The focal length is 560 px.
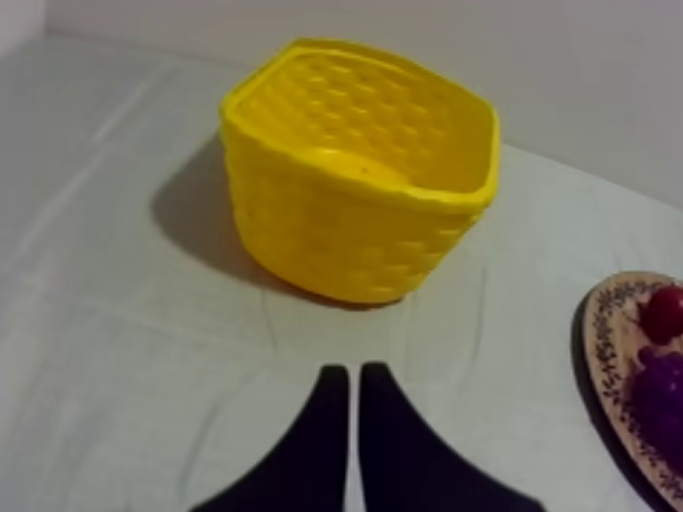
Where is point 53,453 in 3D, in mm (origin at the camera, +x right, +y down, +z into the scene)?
(-155, 106, 257)

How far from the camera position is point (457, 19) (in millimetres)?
612

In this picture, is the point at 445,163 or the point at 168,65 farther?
the point at 168,65

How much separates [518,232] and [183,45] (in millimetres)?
462

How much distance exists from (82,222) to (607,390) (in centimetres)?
42.6

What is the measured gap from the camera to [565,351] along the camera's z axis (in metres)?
0.426

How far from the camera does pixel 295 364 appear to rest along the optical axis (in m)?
0.352

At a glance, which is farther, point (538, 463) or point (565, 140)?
point (565, 140)

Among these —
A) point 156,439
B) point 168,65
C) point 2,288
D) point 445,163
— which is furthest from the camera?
point 168,65

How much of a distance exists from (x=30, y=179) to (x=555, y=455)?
1.527 ft

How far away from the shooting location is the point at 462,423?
0.348 metres

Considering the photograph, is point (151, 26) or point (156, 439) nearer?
point (156, 439)

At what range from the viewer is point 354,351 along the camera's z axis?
0.374 m

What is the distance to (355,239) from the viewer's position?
0.346m

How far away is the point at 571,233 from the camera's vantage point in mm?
575

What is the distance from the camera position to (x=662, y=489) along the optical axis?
323 mm

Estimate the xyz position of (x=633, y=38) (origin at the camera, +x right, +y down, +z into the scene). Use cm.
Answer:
(36.9, -27.8, 59.6)

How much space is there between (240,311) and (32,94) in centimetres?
37.5

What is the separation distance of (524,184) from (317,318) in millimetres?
363

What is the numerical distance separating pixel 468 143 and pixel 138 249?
29.8 cm

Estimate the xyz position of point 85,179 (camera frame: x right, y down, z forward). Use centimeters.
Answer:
(-21.9, -6.6, 43.7)

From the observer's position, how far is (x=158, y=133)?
0.519 meters

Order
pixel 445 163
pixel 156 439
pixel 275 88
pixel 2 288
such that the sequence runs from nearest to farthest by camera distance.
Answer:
pixel 156 439 → pixel 2 288 → pixel 275 88 → pixel 445 163
